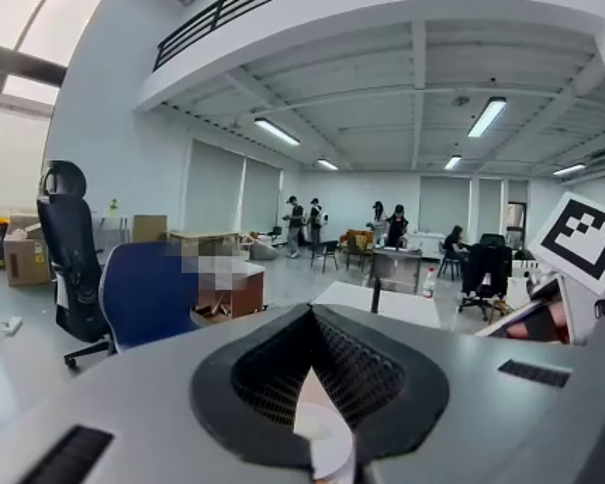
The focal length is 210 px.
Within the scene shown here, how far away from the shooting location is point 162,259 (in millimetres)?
870

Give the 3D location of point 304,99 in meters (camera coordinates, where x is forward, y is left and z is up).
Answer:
(2.507, -0.022, 1.960)

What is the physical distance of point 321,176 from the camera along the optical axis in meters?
5.018

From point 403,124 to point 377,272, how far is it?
2466mm

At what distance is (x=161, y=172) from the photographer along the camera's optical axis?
2972 millimetres

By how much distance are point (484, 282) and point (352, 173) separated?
350.9 centimetres

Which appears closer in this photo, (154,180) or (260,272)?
(260,272)

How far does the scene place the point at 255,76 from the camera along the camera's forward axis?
1.998m

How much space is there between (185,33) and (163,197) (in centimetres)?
254.0

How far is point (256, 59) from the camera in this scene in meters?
1.683

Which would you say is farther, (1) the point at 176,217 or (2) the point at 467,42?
(1) the point at 176,217

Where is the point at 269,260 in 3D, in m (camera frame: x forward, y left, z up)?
(4.838, 0.747, -0.439)

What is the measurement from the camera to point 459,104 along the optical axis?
1525 mm

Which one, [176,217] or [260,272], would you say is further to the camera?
[176,217]

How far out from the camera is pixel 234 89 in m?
2.277

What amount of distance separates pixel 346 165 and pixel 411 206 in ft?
5.847

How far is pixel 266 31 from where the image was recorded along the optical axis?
3.688 ft
